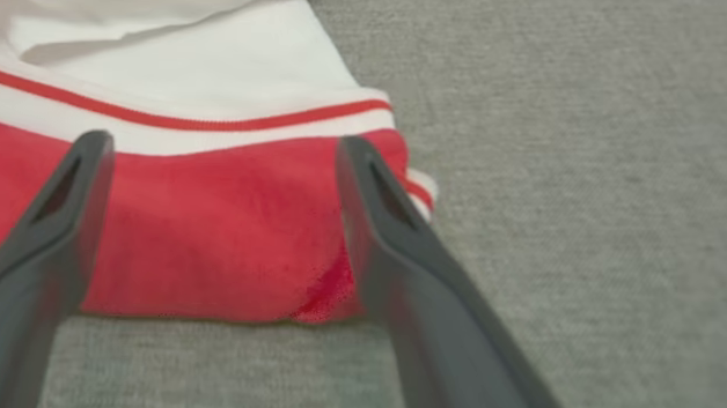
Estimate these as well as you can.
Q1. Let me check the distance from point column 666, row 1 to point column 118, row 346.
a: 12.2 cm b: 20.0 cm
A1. b

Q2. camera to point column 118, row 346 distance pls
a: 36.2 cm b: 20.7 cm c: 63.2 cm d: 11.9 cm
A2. d

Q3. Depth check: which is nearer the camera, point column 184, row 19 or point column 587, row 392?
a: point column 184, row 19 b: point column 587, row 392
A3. b

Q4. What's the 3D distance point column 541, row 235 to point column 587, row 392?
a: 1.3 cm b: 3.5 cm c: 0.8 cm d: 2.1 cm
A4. b

